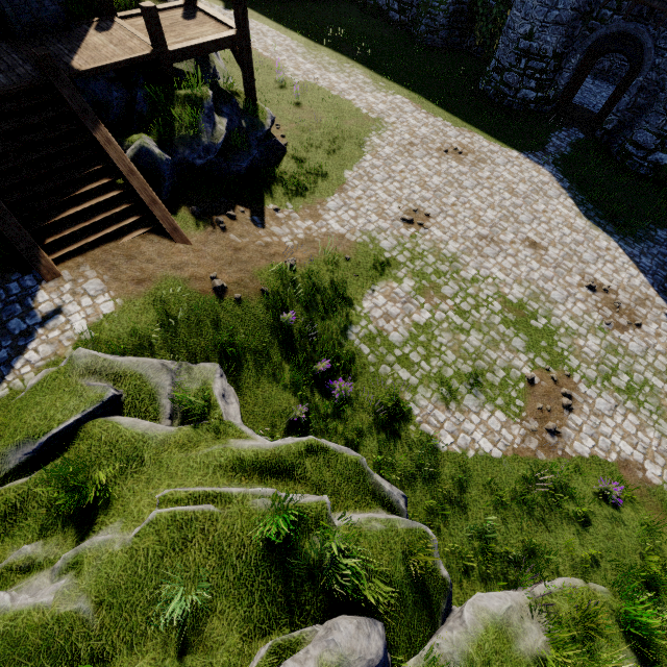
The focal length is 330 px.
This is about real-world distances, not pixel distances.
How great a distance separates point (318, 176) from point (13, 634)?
14562 millimetres

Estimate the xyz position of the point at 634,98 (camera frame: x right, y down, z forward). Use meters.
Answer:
(14.55, -11.37, 16.14)

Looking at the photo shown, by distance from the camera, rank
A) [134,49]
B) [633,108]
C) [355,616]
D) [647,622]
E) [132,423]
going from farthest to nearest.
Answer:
[633,108], [134,49], [647,622], [132,423], [355,616]

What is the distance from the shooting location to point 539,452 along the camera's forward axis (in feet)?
28.8

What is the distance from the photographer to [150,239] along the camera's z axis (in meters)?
9.04

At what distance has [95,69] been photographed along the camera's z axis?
9062 mm

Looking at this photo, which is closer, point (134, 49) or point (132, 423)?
point (132, 423)

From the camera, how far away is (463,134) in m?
16.5

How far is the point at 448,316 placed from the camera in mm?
10805

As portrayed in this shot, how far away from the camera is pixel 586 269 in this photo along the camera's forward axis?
12398 mm

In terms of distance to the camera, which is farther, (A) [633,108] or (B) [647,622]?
(A) [633,108]

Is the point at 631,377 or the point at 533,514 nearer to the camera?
the point at 533,514

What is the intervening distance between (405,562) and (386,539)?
526 mm

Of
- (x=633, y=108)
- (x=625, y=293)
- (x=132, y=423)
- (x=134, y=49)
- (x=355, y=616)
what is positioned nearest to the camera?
(x=355, y=616)

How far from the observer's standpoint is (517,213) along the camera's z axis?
13742mm

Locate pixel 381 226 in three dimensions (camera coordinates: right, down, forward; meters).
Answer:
(1.84, -4.06, 12.67)

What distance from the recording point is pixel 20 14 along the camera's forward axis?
9258mm

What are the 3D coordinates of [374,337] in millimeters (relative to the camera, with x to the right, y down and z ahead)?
(1251, 111, 10133)

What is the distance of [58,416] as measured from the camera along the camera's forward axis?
19.2 feet

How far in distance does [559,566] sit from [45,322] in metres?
12.5

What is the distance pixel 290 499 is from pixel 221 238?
304 inches

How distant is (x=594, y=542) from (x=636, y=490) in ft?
7.18

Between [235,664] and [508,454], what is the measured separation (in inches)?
288
